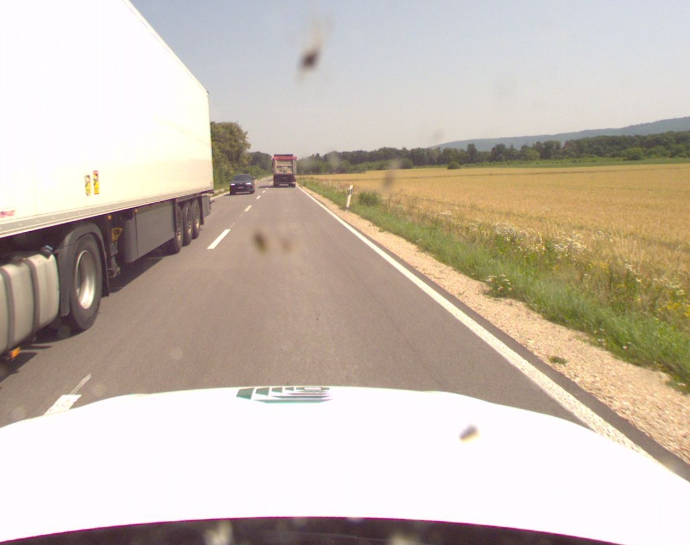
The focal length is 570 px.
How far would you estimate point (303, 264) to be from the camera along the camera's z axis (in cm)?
973

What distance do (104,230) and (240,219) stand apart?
13028mm

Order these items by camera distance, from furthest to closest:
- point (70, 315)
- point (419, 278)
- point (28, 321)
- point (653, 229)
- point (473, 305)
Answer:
point (653, 229) → point (419, 278) → point (473, 305) → point (70, 315) → point (28, 321)

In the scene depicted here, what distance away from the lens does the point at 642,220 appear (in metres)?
16.2

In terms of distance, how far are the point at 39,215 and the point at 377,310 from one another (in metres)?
3.67

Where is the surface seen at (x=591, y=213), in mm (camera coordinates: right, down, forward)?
(7464, -1903, 18640)

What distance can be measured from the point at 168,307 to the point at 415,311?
2797 mm

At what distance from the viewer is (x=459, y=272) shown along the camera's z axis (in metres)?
9.48

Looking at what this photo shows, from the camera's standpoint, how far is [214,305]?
679cm

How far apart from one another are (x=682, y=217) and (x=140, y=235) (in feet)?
49.1

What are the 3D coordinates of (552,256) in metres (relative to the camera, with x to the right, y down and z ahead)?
(3.19, -0.31, 9.54)

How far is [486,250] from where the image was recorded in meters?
11.5

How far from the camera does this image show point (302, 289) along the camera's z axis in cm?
780

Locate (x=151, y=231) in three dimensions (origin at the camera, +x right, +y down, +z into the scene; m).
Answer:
(-3.02, -0.62, 8.65)

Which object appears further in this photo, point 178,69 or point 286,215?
point 286,215

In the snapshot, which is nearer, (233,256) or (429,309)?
(429,309)

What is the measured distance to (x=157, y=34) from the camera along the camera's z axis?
29.9ft

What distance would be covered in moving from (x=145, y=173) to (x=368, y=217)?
12438 mm

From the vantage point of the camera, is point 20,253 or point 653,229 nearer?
point 20,253

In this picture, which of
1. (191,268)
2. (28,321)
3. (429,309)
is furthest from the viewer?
(191,268)

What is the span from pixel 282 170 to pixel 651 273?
2135 inches

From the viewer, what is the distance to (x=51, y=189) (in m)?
4.62

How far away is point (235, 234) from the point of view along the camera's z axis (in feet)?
47.0
